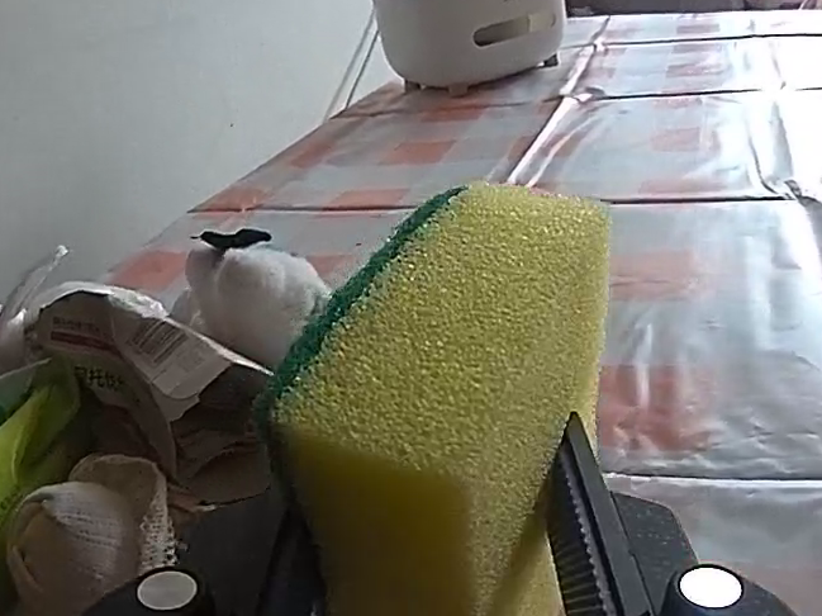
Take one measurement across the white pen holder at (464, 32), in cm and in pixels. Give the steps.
Physical span ≈ 21.0 cm
Opposite edges: (381, 47), (564, 8)
Span in the image = √((564 - 381)² + (47 - 8)²) = 187 px
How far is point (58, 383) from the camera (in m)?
0.311
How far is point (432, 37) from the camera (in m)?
0.800
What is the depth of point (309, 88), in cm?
115.8
